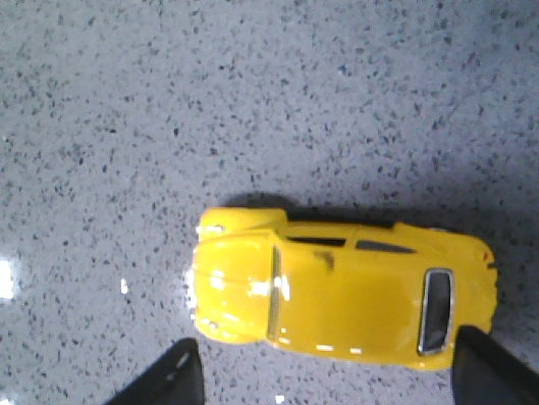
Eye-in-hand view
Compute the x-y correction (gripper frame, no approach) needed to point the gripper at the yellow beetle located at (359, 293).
Right by 8 mm, then up by 1 mm
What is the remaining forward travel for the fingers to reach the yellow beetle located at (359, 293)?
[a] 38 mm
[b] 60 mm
a
